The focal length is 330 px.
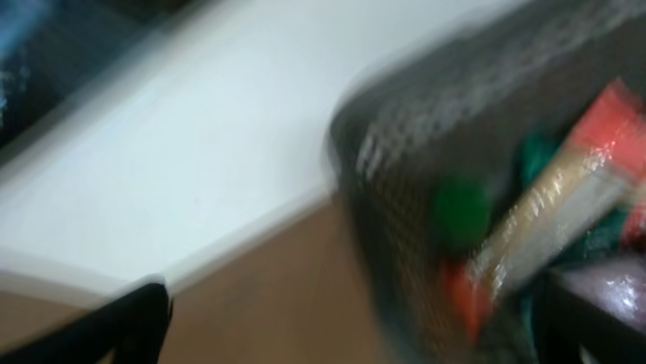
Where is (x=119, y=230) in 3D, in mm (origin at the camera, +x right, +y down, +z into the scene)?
(-391, 90, 619)

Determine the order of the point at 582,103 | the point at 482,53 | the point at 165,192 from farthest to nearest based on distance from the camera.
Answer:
the point at 165,192 > the point at 582,103 > the point at 482,53

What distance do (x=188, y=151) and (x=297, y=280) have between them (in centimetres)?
29.0

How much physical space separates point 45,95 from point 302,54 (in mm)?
341

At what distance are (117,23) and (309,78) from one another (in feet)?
0.80

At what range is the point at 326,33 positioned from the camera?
43.6cm

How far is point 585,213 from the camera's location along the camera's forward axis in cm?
36.8

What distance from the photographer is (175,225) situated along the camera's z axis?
25.57 inches

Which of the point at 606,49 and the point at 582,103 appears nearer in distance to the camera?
the point at 606,49

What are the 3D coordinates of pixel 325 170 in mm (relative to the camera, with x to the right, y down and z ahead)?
(1, -24, 634)

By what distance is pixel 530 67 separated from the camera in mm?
364

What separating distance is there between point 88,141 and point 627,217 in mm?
706

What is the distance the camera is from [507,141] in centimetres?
43.6

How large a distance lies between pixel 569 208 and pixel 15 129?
713 mm

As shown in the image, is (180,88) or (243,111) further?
(243,111)

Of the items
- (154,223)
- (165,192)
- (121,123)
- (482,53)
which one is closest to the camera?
(482,53)

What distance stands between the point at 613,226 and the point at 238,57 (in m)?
0.50

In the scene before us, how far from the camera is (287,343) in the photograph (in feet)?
1.77

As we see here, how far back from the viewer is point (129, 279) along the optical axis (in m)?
0.75

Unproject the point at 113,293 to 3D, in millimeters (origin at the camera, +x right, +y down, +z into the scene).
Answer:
(-479, 251, 735)

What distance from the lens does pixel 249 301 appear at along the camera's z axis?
0.61 metres

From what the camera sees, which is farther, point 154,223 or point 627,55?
point 154,223

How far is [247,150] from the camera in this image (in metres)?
0.55
